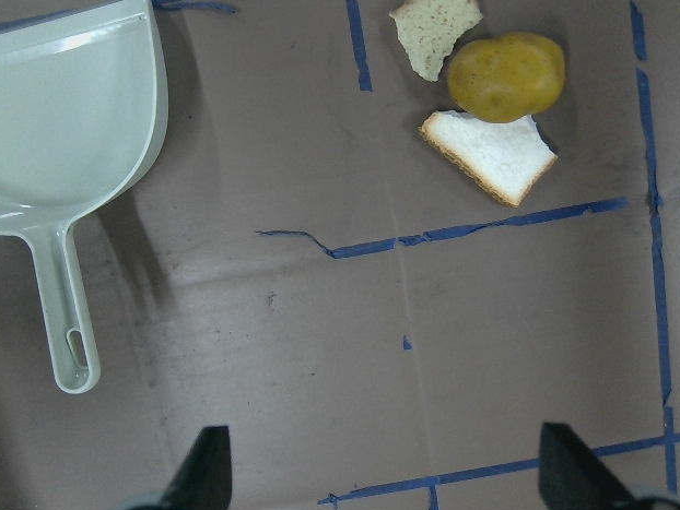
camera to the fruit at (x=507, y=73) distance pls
0.381 m.
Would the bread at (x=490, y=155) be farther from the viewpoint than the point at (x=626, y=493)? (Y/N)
Y.
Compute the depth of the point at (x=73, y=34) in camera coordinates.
0.424 m.
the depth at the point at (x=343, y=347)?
0.476 m.
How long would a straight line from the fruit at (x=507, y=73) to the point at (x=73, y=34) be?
0.354 m.
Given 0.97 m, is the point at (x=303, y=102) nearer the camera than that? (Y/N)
Y.
